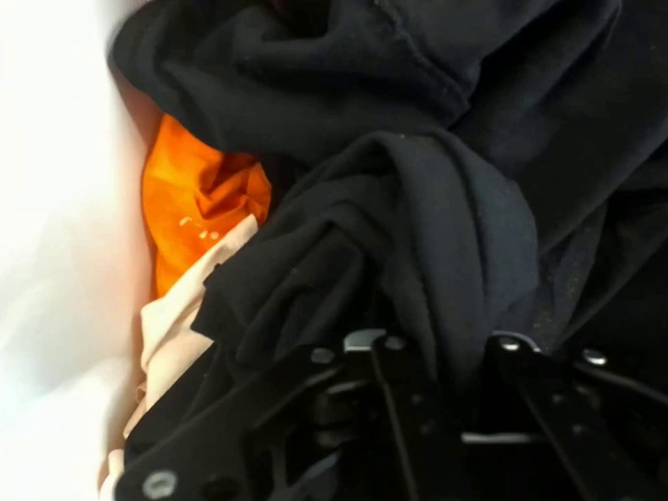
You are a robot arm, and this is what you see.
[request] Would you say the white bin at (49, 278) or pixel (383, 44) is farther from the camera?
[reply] white bin at (49, 278)
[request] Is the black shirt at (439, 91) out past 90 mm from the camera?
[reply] yep
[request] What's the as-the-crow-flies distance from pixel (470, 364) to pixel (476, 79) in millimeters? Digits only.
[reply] 77
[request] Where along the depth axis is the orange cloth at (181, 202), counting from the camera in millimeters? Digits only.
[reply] 273
